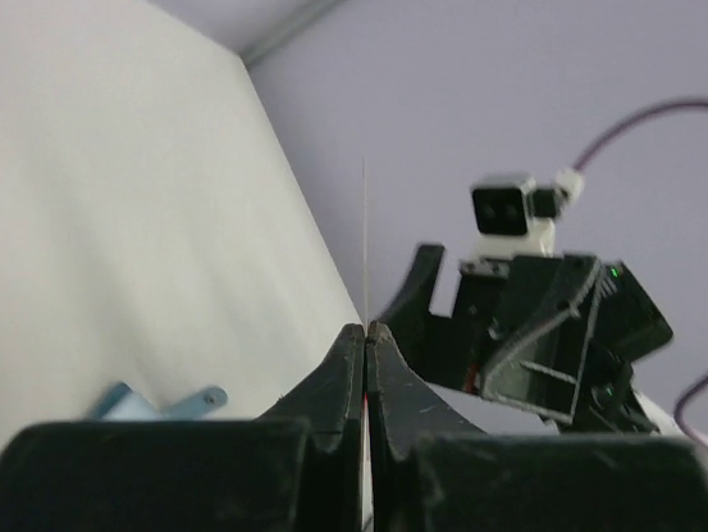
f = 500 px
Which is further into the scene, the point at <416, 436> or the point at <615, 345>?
the point at <615, 345>
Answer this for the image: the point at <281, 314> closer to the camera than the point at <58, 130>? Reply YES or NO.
NO
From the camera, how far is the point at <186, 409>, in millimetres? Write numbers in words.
three hundred seventy-six millimetres
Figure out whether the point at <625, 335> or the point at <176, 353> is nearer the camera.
the point at <625, 335>
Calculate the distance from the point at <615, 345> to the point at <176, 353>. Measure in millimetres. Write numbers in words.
three hundred forty-six millimetres
